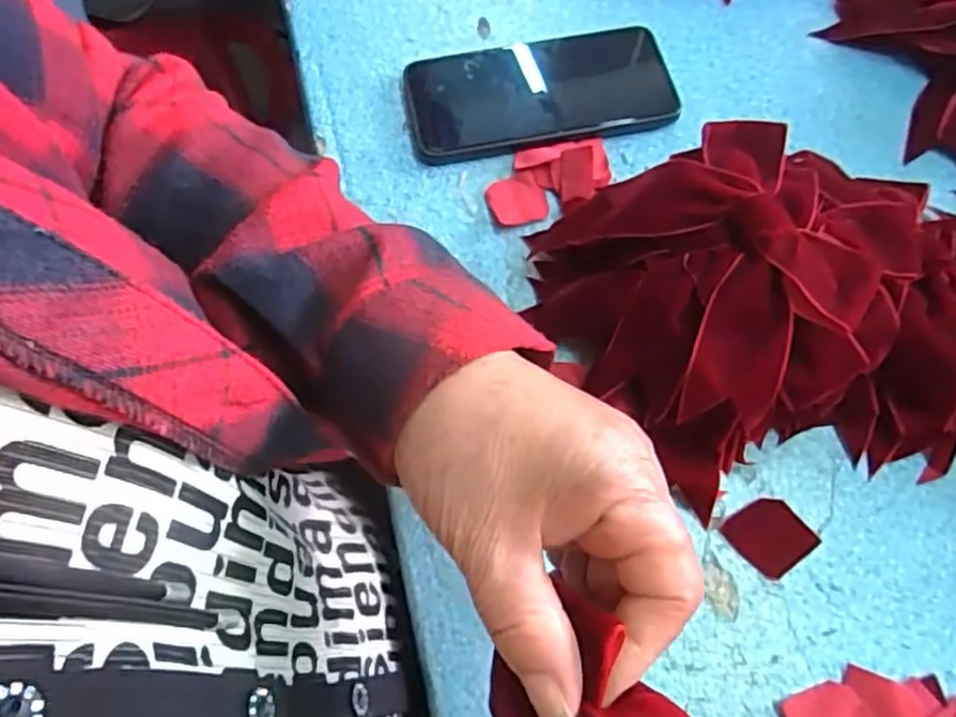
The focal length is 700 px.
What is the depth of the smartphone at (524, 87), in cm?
44.3
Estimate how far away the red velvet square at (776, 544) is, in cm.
33.9
